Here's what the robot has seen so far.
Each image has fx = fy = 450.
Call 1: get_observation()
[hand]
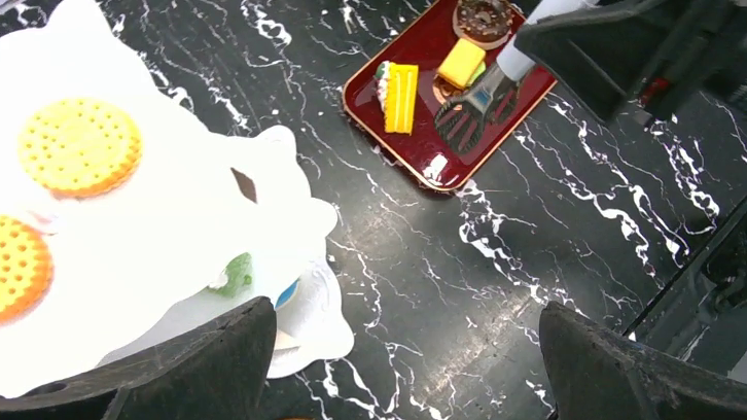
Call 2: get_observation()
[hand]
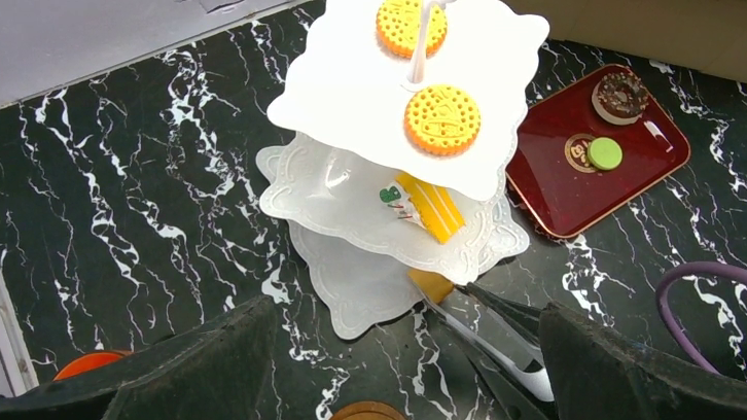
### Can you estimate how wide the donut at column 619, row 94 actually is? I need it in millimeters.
69

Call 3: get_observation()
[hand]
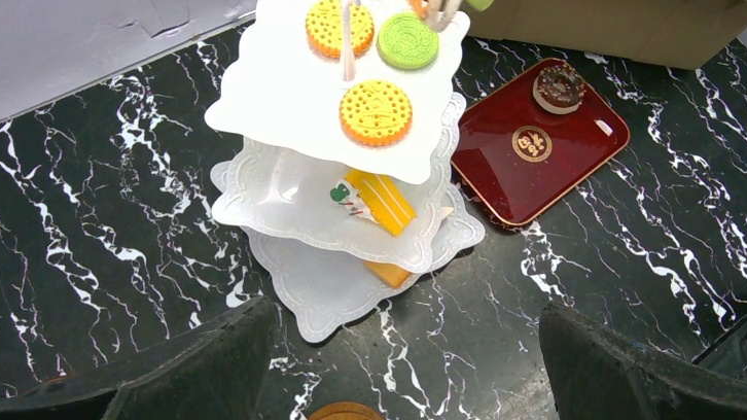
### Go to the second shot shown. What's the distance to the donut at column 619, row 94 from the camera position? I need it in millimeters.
574

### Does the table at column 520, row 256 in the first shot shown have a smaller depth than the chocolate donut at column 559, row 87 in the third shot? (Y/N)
Y.

